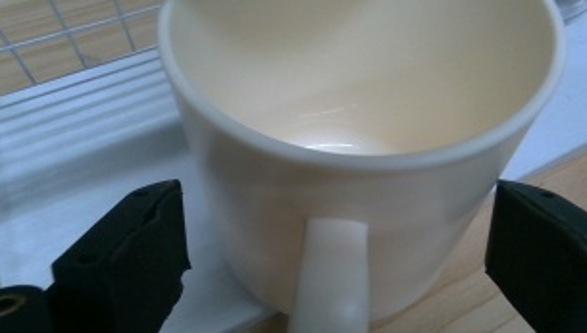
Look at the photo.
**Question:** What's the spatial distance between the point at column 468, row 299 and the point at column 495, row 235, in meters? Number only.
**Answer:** 0.075

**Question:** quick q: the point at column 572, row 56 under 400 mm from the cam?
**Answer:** Yes

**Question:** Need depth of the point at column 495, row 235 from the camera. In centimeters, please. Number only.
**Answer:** 9.4

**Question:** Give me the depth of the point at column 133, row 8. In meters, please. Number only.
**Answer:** 0.265

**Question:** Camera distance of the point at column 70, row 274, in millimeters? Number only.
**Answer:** 67

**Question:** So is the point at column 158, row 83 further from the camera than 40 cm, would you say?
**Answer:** No

